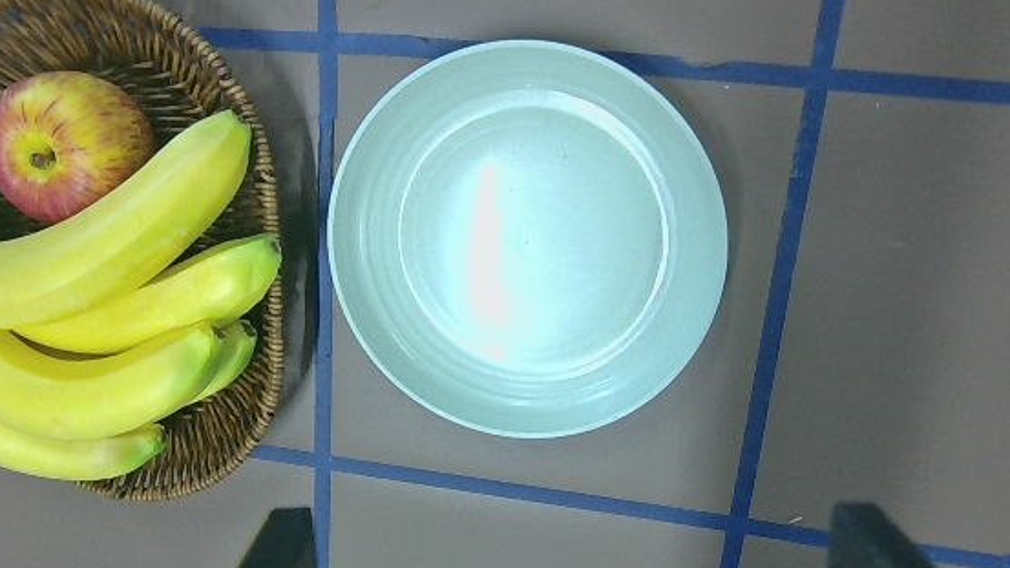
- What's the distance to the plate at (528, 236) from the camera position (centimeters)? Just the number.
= 43.1
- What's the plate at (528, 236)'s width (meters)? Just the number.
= 0.195
